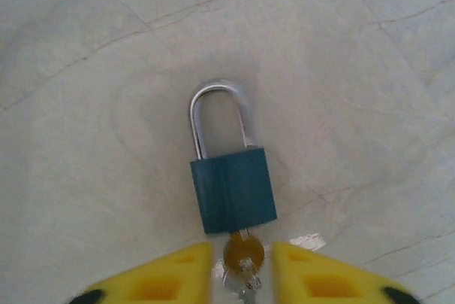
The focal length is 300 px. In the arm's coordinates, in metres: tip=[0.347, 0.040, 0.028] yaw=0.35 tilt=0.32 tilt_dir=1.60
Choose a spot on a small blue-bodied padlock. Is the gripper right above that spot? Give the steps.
Small blue-bodied padlock: at (230, 182)
Where the gripper would land: (238, 244)
Error right in the image ≈ -0.003 m
Error up in the image ≈ 0.022 m
Image right, in the arm's axes = (cos(yaw), sin(yaw)) = (cos(0.35), sin(0.35)) = (0.939, 0.343)
Image up, in the arm's axes = (-sin(yaw), cos(yaw)) = (-0.343, 0.939)
Move = error right · image right + error up · image up = -0.003 · (0.939, 0.343) + 0.022 · (-0.343, 0.939) = (-0.010, 0.020) m
Goal = tip + move = (0.347, 0.040) + (-0.010, 0.020) = (0.337, 0.060) m
Distance to move = √((-0.010)² + 0.020²) = 0.022 m
Lined up (within 0.02 m)? 0.022 ≥ 0.02, so no
